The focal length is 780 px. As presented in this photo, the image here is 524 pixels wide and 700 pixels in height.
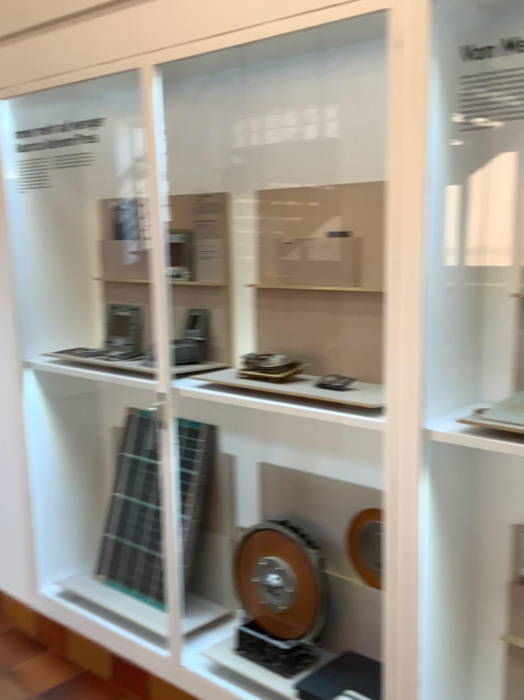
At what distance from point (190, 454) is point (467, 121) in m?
1.51

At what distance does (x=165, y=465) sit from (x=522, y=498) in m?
1.05

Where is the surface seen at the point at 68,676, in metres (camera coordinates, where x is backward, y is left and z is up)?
(-2.91, 0.72, -1.22)

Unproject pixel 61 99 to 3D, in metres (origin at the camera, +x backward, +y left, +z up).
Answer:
(-3.08, 0.78, 0.97)

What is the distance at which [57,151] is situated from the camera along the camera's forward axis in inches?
126

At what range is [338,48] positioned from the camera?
7.35ft

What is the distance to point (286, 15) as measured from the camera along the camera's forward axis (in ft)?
6.39

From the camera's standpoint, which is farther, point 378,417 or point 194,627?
point 194,627

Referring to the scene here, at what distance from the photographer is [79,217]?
3.20 meters

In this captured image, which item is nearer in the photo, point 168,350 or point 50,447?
point 168,350

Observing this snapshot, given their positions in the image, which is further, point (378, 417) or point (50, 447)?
point (50, 447)

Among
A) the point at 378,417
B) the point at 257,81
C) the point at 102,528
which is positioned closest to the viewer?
the point at 378,417

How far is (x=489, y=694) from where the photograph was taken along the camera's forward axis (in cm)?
221

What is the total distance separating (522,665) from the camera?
6.96 ft

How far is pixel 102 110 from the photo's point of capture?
3.07 metres

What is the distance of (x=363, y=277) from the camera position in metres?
2.29

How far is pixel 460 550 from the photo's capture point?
222cm

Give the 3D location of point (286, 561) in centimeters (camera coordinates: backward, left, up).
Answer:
(-253, -8, -69)

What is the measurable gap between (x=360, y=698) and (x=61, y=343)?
184 cm

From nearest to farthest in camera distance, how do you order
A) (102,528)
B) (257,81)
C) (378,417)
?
(378,417) < (257,81) < (102,528)

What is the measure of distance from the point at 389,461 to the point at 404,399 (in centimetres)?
16

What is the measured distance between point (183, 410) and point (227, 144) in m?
0.91

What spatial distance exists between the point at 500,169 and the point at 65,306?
1924 millimetres
